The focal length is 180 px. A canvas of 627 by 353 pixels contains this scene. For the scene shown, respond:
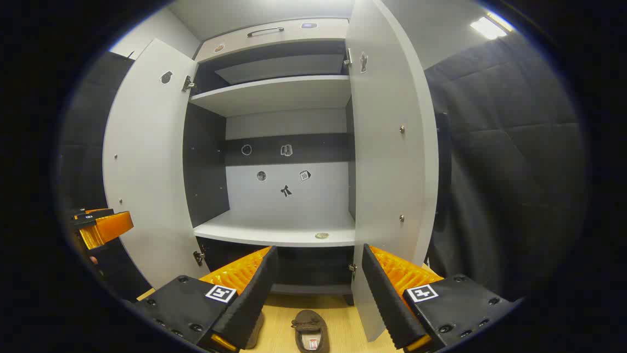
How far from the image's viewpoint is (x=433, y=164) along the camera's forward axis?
10.8 cm

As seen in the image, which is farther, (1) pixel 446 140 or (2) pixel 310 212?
(1) pixel 446 140

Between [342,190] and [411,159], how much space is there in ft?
1.764

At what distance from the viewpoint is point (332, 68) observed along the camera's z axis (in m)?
0.533

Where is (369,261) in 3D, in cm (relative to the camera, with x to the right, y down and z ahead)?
(4.2, 7.5, 11.7)

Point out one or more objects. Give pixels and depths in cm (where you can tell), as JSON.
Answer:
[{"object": "white shoe cabinet", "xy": [276, 228], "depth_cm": 46.9}, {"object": "brown shoe", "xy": [311, 332]}]

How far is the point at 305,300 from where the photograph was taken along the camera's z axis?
1.518 ft

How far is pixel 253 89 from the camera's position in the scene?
40.4 cm

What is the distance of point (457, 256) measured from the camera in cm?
62.4

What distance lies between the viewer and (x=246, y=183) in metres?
0.672

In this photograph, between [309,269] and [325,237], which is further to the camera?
[309,269]

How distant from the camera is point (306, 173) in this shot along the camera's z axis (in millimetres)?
662

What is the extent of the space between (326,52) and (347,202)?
2.000 ft

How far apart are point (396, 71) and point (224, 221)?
60.7cm

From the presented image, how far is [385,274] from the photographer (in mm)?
90

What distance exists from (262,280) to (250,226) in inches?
16.68

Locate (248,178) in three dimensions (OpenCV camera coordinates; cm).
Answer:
(-25.8, 0.8, 67.0)
